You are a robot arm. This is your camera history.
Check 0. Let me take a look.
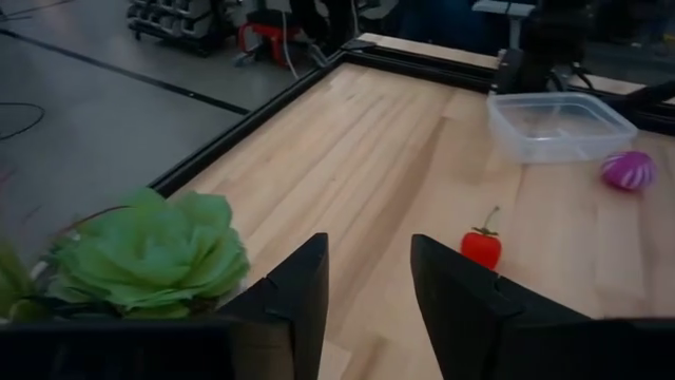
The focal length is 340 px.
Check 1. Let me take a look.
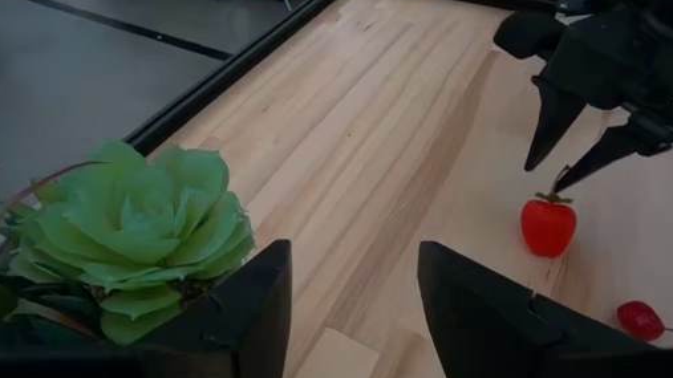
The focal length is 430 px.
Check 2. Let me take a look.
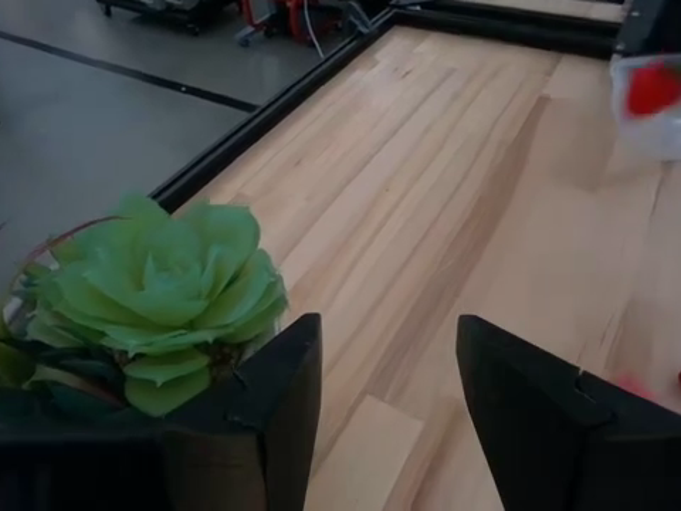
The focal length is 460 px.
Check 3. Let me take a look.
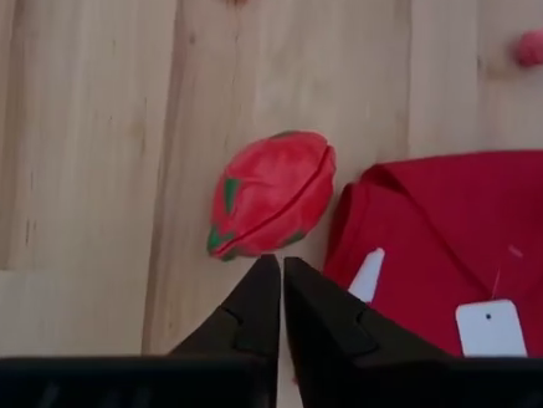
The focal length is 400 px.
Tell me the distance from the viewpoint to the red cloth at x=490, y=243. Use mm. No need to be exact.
From where the picture was taken, the red cloth at x=490, y=243 is about 223 millimetres away.
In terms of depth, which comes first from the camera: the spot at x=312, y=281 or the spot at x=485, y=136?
Of the spot at x=312, y=281 and the spot at x=485, y=136, the lower depth value goes to the spot at x=312, y=281.
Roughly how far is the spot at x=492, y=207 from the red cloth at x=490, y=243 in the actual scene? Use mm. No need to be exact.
The distance from the spot at x=492, y=207 to the red cloth at x=490, y=243 is 20 millimetres.
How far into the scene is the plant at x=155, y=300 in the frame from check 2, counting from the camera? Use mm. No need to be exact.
From the lens, the plant at x=155, y=300 in the frame from check 2 is about 169 millimetres away.
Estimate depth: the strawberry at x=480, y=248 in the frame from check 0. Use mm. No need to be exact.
Along the camera's viewing axis, the strawberry at x=480, y=248 in the frame from check 0 is 340 millimetres out.
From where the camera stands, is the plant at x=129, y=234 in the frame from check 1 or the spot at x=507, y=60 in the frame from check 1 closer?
Depth-wise, of the plant at x=129, y=234 in the frame from check 1 and the spot at x=507, y=60 in the frame from check 1, the nearer is the plant at x=129, y=234 in the frame from check 1.
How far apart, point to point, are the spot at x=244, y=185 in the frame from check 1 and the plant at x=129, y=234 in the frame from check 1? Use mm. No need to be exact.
Going straight from the spot at x=244, y=185 in the frame from check 1 to the plant at x=129, y=234 in the frame from check 1 covers 235 millimetres.
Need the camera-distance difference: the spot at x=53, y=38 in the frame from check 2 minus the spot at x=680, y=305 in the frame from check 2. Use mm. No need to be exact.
The spot at x=53, y=38 in the frame from check 2 sits deeper in the scene than the spot at x=680, y=305 in the frame from check 2, by 2820 millimetres.
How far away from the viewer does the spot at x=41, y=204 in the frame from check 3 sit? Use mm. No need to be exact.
In camera coordinates, the spot at x=41, y=204 in the frame from check 3 has a depth of 184 millimetres.
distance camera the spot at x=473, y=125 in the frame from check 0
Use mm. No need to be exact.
Judging by eye, the spot at x=473, y=125 in the frame from check 0 is 558 millimetres from the camera.
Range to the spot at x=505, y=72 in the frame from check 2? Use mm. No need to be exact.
Seen from the camera, the spot at x=505, y=72 in the frame from check 2 lies at a depth of 577 millimetres.
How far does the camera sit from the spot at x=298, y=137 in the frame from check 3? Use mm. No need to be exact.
The spot at x=298, y=137 in the frame from check 3 has a depth from the camera of 179 millimetres.
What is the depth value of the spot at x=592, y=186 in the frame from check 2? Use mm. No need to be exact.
Seen from the camera, the spot at x=592, y=186 in the frame from check 2 lies at a depth of 421 millimetres.
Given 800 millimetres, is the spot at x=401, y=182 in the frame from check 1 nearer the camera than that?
Yes
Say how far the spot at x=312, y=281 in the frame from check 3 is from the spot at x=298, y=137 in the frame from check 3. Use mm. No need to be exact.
The straight-line distance between the spot at x=312, y=281 in the frame from check 3 and the spot at x=298, y=137 in the frame from check 3 is 102 millimetres.
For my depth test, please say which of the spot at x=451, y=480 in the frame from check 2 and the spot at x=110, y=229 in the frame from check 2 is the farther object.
Given the spot at x=451, y=480 in the frame from check 2 and the spot at x=110, y=229 in the frame from check 2, the farther one from the lens is the spot at x=451, y=480 in the frame from check 2.
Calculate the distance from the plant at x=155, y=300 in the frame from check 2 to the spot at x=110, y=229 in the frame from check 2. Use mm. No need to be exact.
Taking depth into account, the plant at x=155, y=300 in the frame from check 2 and the spot at x=110, y=229 in the frame from check 2 are 37 millimetres apart.
